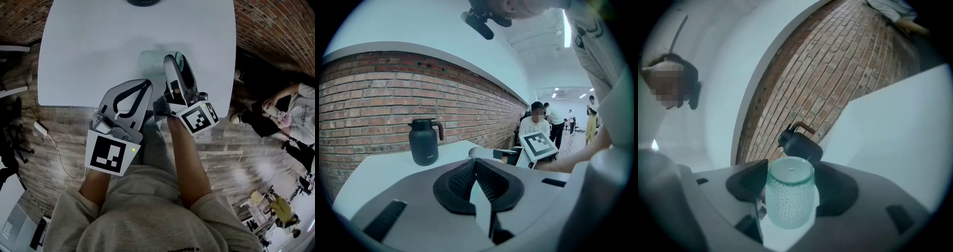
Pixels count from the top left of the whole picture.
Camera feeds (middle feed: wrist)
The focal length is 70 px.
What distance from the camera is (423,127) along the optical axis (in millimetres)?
281

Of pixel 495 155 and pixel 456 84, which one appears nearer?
pixel 495 155

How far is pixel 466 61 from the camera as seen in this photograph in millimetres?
473

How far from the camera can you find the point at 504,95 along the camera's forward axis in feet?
3.816

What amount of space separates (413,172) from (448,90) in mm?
579

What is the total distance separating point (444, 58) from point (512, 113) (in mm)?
1423

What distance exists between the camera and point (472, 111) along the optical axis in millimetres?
730

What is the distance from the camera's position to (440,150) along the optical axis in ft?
1.487

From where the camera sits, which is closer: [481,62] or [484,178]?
[484,178]

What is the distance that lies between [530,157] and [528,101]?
2745 millimetres

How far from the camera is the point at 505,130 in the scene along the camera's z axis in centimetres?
126.0

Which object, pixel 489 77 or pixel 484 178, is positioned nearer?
pixel 484 178

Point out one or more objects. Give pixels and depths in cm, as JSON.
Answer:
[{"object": "dark kettle", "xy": [424, 142], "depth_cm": 27.7}]

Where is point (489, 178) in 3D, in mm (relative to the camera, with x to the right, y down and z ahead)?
(16, 65, 77)

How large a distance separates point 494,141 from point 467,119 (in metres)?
0.573

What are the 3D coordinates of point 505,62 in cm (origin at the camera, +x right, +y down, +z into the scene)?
(45.5, -95.6, 89.9)

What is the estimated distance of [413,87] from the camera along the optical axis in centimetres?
37.7

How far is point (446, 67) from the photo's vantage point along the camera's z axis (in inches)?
19.86
